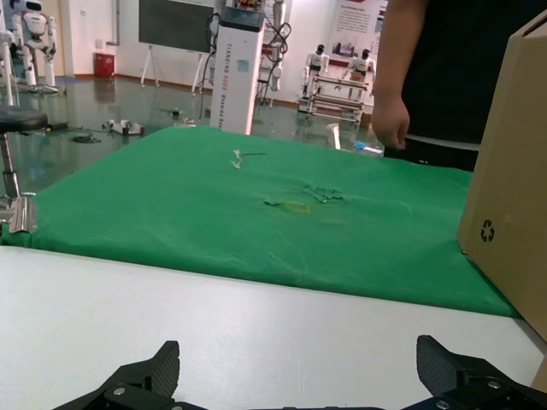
Is it pixel (x=227, y=319) or pixel (x=344, y=164) that's closer to the camera? pixel (x=227, y=319)
Is it pixel (x=89, y=149) or pixel (x=282, y=395) that's closer to the camera? pixel (x=282, y=395)
Is it pixel (x=506, y=15) or pixel (x=512, y=172) that's closer to the camera? pixel (x=512, y=172)
I'd like the distance from the camera to pixel (x=462, y=38). A rough figure will do. Write numbers in words. seventy-six centimetres
